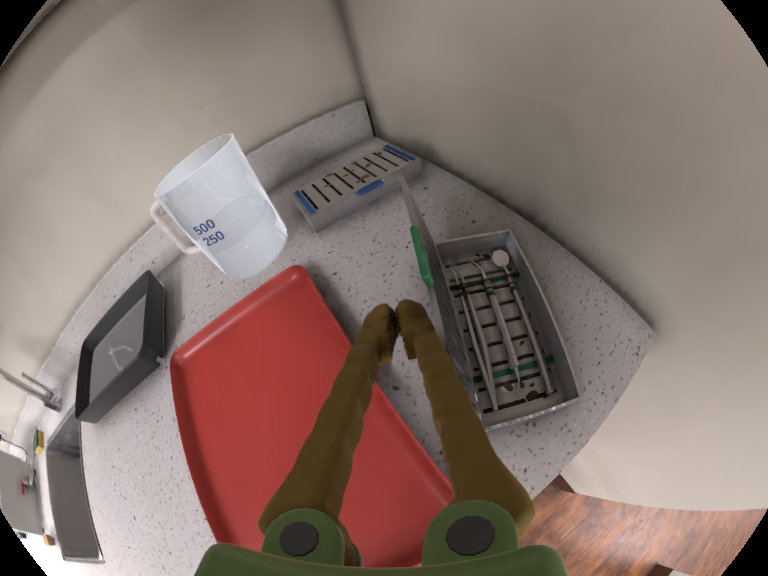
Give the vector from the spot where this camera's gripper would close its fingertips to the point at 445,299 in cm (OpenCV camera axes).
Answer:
(3.4, -1.4, 0.9)

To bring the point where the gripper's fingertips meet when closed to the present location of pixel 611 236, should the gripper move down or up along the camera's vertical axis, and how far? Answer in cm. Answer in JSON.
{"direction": "up", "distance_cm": 7.6}

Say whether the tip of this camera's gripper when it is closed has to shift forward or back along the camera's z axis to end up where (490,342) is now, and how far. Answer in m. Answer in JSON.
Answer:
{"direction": "forward", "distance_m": 0.057}

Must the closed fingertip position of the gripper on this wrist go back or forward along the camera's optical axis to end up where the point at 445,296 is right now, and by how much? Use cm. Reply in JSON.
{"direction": "forward", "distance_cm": 2.0}

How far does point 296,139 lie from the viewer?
43.6 centimetres

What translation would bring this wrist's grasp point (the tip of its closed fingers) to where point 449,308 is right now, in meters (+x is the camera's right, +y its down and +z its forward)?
(0.039, -0.007, 0.016)

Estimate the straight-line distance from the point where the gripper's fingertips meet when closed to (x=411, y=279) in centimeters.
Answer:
12.2

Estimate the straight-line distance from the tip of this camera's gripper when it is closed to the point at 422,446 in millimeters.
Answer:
101

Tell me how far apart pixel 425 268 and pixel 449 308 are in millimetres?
64

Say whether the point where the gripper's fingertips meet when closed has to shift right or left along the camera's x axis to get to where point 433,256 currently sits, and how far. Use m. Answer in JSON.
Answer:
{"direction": "right", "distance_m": 0.030}

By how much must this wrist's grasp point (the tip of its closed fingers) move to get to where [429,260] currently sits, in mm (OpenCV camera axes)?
(20, -39, -5)

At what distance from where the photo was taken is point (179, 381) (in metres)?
0.26

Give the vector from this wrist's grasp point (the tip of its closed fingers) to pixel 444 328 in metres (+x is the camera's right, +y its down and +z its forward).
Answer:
(0.022, -0.001, -0.043)

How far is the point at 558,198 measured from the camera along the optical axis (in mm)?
251

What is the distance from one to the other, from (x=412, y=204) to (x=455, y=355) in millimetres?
116

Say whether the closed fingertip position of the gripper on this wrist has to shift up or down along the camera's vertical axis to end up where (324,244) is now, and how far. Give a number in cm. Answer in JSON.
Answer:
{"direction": "up", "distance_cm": 8.0}

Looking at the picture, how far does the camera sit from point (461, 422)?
0.07 metres

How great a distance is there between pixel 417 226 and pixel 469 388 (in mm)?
111

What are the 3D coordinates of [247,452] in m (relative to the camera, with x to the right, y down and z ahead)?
(-0.136, 0.163, 0.206)

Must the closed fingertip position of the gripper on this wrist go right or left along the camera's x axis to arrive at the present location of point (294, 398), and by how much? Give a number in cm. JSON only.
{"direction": "left", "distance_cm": 9.5}
